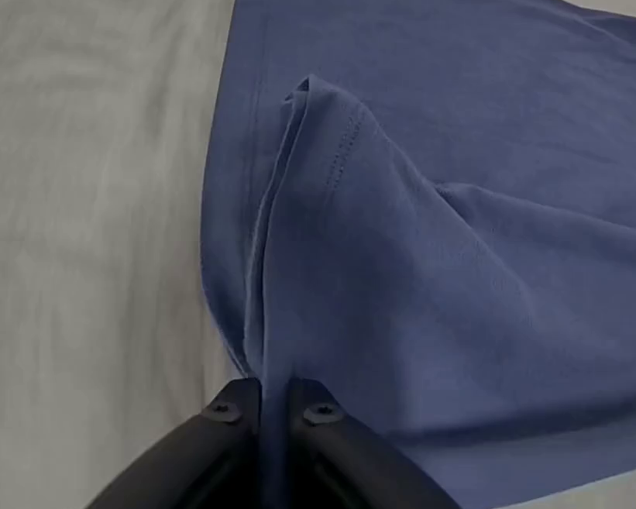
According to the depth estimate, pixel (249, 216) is 16.6 cm from the camera.
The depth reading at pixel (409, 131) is 20.2 cm.
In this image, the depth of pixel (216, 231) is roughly 16.3 cm.
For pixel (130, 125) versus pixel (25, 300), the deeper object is pixel (130, 125).
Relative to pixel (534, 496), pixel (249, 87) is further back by 4.3 cm.
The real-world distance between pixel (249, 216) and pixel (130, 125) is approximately 7.1 cm.
